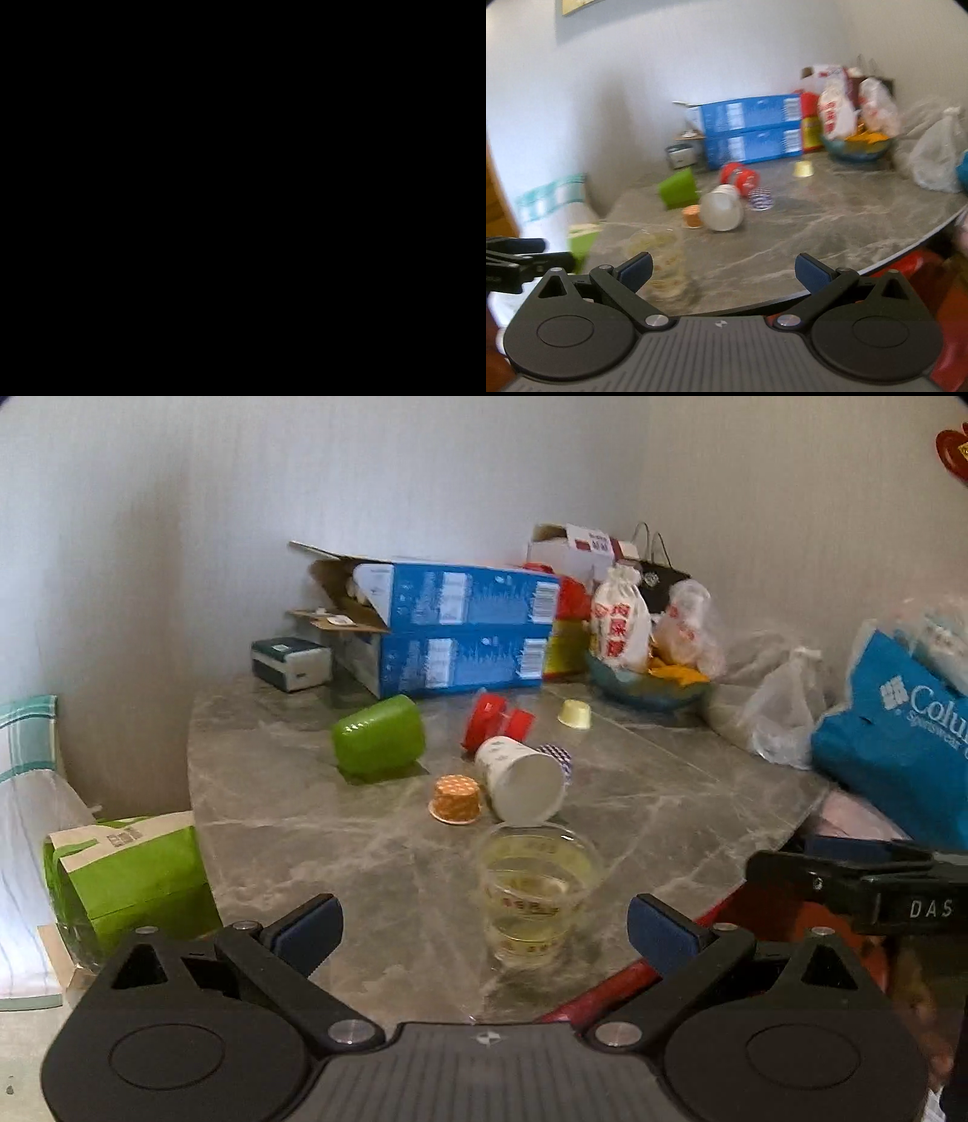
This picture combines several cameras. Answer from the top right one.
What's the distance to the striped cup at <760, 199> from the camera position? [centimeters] 42.2
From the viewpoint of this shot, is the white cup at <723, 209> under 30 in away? Yes
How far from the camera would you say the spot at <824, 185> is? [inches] 18.5
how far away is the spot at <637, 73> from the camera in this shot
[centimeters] 74.2
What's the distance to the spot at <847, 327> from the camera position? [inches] 1.9
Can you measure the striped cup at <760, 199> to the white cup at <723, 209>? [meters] 0.091
